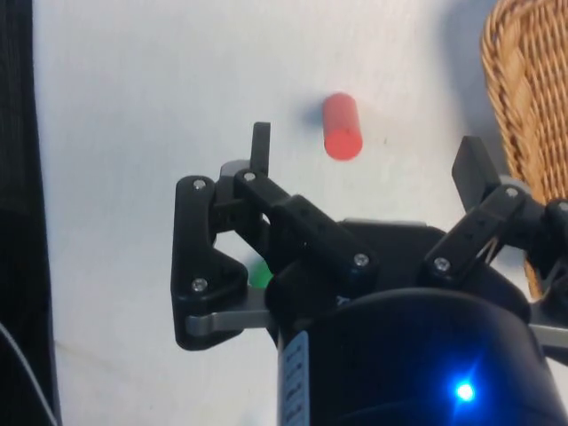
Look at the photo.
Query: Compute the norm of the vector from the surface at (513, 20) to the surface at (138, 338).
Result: 0.488 m
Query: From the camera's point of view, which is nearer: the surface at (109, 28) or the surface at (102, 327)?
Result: I'd say the surface at (109, 28).
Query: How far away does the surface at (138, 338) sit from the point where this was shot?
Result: 0.617 m from the camera.
